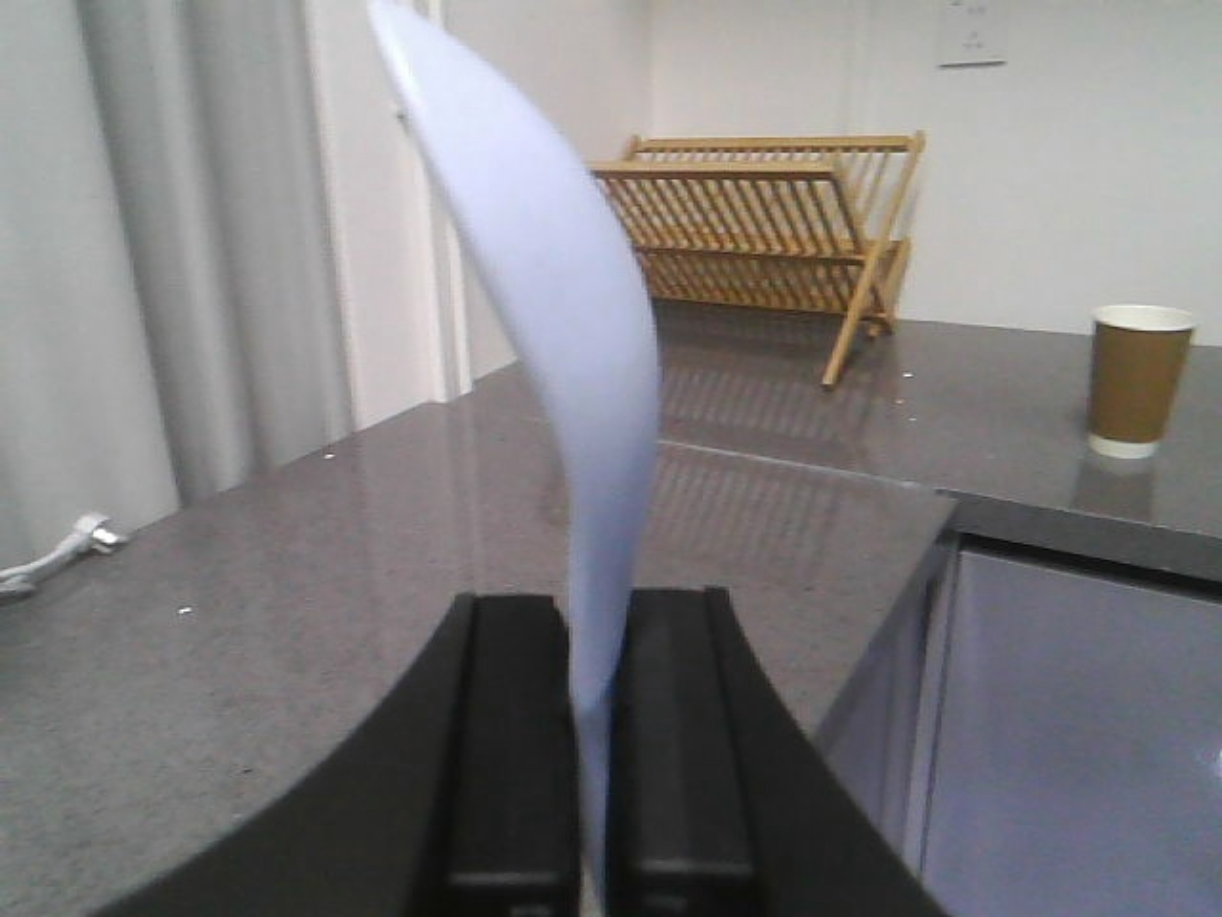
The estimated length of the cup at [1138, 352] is 14.6 cm.
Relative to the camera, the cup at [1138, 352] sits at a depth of 86.9 cm.
